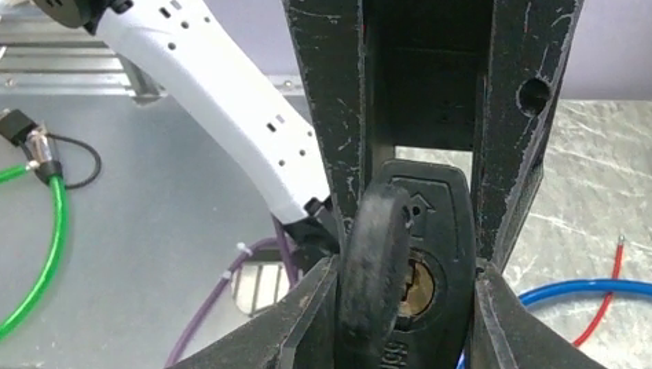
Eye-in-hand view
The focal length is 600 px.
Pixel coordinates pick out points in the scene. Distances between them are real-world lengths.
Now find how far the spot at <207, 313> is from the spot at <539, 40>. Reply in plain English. About 503 millimeters apart.
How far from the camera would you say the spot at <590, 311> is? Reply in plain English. It's 542 millimeters away.
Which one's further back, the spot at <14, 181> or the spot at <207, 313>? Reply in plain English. The spot at <14, 181>, by depth.
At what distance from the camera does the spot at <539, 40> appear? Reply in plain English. The camera is 135 millimeters from the spot at <539, 40>.
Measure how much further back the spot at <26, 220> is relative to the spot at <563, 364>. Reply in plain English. My estimate is 599 millimeters.
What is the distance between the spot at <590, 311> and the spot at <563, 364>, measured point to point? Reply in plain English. Around 526 millimeters, point to point.
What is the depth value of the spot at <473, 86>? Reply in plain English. 173 millimeters from the camera.
